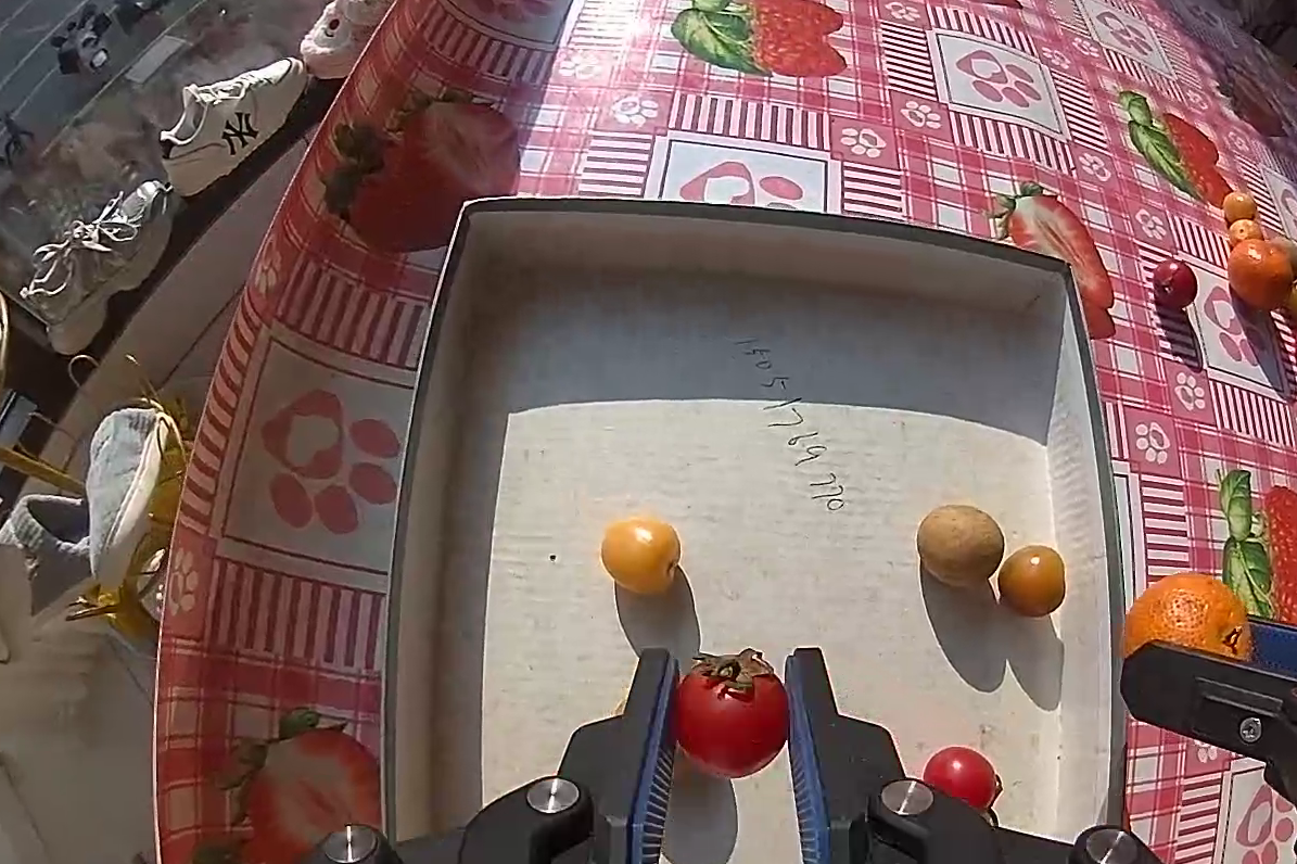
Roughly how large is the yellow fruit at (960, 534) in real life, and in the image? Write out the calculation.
True size ≈ 2.4 cm
Opposite edges: (960, 505), (960, 586)
Size in pixels = 586 − 505 = 81 px
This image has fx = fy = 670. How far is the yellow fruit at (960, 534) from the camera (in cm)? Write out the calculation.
Depth = focal length × true size / size in pixels = 670 × 2.4 / 81 = 19.9 cm
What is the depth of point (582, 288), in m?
0.216
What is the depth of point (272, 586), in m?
0.164
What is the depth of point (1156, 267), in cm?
25.1
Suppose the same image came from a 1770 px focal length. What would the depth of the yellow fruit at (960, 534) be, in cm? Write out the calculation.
Depth = focal length × true size / size in pixels = 1770 × 2.4 / 81 = 52.4 cm
